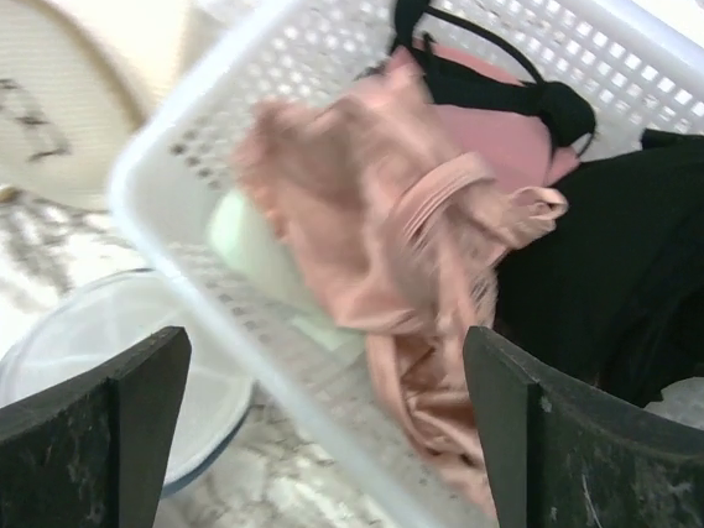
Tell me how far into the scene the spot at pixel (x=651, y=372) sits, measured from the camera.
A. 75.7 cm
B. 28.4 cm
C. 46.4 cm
B.

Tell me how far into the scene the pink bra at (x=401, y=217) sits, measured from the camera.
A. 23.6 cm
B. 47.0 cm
A.

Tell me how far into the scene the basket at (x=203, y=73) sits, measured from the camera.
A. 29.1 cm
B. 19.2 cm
A.

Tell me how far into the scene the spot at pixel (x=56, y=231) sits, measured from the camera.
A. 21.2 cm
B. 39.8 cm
B.

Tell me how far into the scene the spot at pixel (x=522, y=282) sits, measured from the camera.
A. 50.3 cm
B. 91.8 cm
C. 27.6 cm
C.

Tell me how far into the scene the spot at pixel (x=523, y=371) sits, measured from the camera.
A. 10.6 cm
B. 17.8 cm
A.

